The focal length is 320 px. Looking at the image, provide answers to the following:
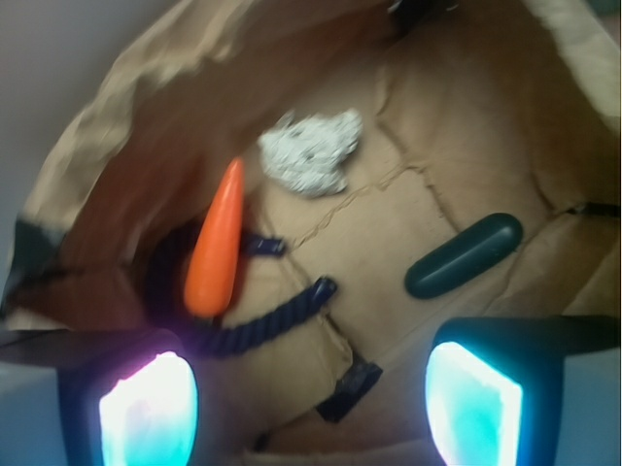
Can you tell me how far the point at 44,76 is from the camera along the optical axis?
28.1 centimetres

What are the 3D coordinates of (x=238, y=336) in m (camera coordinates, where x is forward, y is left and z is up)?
(0.212, 0.038, -0.066)

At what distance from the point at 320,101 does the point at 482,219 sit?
0.130 meters

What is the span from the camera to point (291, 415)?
22.0cm

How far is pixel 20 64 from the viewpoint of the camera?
284mm

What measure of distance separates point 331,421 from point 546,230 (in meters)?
0.186

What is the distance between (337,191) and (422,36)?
0.118 meters

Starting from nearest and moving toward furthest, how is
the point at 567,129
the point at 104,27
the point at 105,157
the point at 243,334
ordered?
the point at 105,157 < the point at 567,129 < the point at 243,334 < the point at 104,27

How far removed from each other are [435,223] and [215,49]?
168 mm

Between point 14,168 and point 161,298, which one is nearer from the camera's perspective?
point 161,298

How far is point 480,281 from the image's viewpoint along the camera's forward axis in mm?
205

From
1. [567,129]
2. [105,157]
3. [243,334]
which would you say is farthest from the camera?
[243,334]

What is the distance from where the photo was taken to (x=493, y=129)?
204 millimetres

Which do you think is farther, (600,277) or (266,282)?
(266,282)

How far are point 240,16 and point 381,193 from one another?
140 mm

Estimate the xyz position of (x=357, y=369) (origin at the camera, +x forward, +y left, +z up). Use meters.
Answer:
(0.216, -0.042, -0.090)

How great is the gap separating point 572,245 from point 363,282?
124 mm

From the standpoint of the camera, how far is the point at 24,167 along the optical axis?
0.937ft

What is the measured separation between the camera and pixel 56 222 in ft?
0.419

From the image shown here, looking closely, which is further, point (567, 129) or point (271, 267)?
point (271, 267)

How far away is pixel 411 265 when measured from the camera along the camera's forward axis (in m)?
0.215

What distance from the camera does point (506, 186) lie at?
0.204m

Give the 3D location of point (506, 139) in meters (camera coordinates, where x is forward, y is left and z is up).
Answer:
(0.203, -0.139, 0.065)
